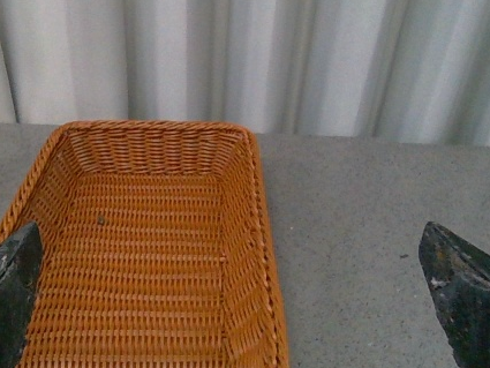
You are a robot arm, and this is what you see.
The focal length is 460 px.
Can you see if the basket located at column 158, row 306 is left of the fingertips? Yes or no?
yes
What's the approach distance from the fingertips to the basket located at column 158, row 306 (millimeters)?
194
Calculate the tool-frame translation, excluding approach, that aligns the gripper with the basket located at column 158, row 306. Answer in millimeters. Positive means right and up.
-31, -265
